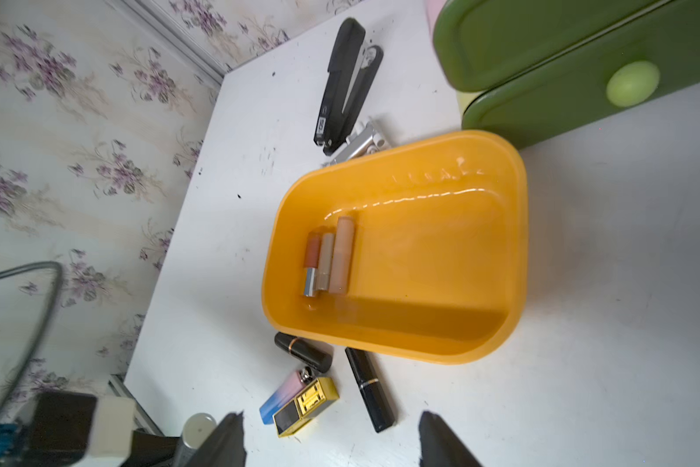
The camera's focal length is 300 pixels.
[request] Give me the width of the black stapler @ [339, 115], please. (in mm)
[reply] Something like 57mm.
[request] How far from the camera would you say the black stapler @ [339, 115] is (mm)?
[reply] I'd say 384mm.
